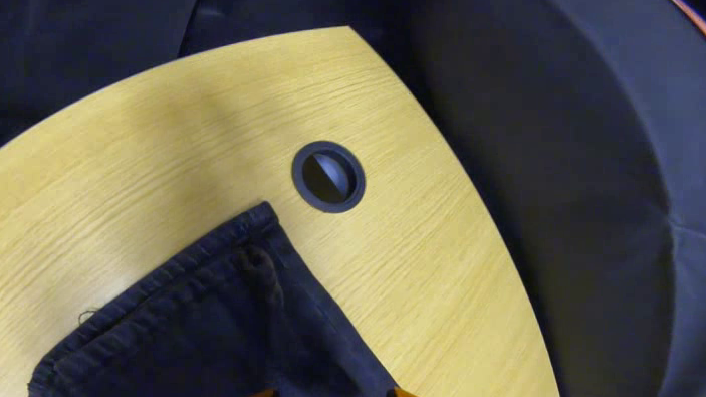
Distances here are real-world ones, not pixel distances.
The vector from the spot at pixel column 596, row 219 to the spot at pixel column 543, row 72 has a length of 0.167 m.
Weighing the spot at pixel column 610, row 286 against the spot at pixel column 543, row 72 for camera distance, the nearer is the spot at pixel column 543, row 72.
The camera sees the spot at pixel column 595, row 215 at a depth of 0.256 m.
